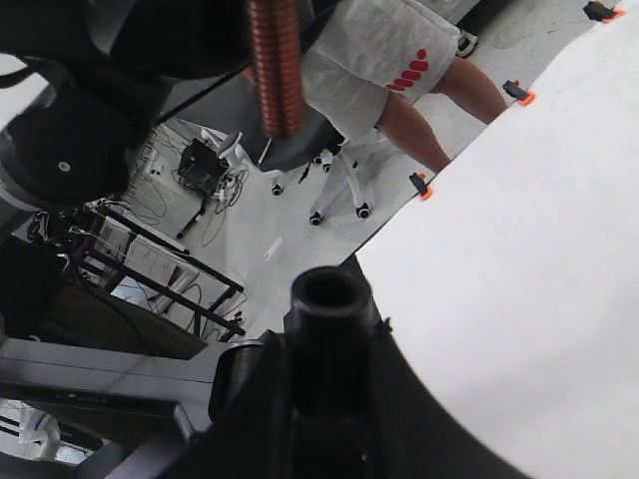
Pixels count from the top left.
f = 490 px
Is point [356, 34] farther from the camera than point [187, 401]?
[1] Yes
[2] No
[1] Yes
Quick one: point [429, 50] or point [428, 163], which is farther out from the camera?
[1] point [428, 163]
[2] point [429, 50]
[1] point [428, 163]
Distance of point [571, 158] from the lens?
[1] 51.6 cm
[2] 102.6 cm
[1] 51.6 cm
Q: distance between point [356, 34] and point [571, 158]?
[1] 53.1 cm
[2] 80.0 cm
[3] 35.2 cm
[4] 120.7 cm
[2] 80.0 cm
